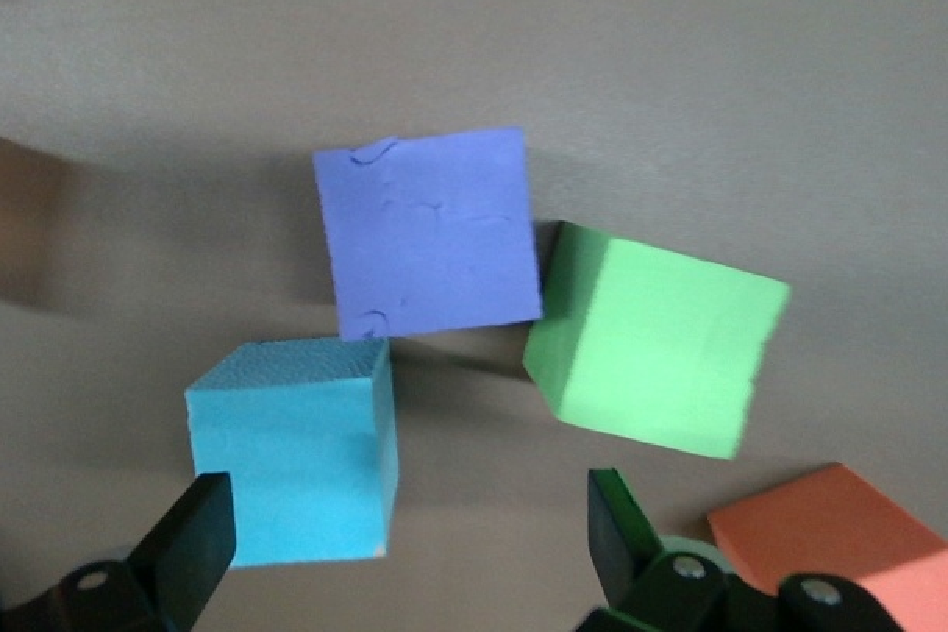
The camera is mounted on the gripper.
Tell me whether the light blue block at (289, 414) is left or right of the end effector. From what I can see, left.
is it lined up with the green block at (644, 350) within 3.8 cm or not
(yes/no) No.
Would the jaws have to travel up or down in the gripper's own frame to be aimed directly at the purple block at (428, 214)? The gripper should go up.
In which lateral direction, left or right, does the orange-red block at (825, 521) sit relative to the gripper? Right for the orange-red block at (825, 521).
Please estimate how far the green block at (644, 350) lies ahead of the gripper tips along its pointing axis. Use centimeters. 2.4 cm.
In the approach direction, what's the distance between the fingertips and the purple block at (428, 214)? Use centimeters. Approx. 2.5 cm.
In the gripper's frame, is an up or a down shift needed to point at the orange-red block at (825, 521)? The gripper should go down.
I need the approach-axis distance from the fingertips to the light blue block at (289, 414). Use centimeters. Roughly 2.5 cm.
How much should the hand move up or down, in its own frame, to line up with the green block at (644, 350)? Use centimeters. Move 2.9 cm up.
